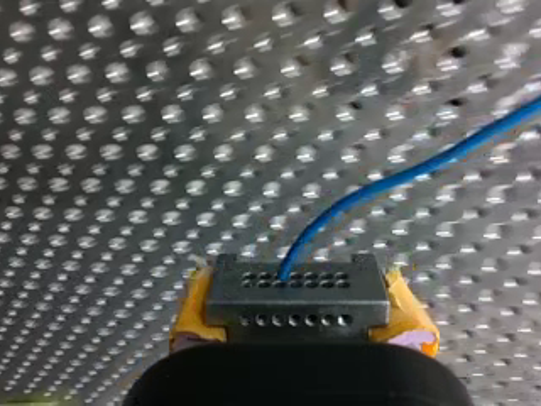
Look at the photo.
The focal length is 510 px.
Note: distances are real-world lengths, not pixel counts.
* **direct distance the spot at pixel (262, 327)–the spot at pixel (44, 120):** 190 millimeters
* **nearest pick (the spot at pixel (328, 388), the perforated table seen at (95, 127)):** the spot at pixel (328, 388)
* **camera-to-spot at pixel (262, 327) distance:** 114 millimeters
